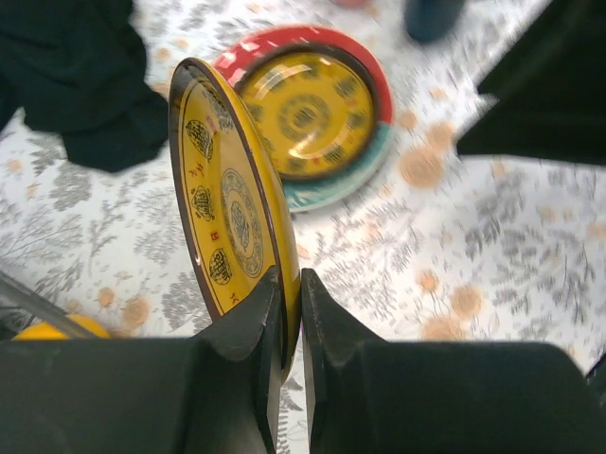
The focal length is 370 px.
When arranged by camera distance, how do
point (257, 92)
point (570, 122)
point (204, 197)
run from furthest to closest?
point (257, 92) → point (204, 197) → point (570, 122)

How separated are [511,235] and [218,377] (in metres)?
0.39

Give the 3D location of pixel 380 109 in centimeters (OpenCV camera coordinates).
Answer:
(8.5, -12.2, 37.1)

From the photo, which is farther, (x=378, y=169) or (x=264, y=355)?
(x=378, y=169)

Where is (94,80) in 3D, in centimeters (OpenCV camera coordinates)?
(-21.5, -16.0, 39.2)

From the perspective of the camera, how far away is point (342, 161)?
362 millimetres

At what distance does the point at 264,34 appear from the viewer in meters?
0.41

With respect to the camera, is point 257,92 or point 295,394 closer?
point 295,394

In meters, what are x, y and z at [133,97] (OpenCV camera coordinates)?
(-0.178, -0.146, 0.407)

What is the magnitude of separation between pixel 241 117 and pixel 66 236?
372mm

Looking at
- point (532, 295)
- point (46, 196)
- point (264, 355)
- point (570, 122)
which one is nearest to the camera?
point (264, 355)

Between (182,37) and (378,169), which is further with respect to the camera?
(182,37)

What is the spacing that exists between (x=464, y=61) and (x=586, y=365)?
0.33 m

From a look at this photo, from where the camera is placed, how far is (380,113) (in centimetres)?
37.2

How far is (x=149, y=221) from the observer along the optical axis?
406mm

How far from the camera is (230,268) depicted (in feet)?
0.72

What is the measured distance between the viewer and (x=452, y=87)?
15.68 inches

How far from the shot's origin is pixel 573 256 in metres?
0.35

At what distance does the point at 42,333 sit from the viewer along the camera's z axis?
12.82 inches

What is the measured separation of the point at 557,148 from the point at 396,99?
0.24 meters

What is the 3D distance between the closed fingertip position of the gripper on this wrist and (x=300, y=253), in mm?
230

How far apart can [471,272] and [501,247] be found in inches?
1.55

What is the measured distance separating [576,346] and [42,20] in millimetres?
634

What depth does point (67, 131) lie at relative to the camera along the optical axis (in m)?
0.43

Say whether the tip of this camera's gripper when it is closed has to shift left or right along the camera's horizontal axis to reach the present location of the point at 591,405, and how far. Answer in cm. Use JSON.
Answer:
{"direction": "right", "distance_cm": 2.6}

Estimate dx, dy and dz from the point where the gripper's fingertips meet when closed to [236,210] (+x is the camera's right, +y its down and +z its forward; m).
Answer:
(-0.029, -0.028, 0.041)

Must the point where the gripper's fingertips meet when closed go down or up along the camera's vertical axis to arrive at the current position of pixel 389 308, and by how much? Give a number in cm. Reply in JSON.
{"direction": "down", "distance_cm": 5.8}
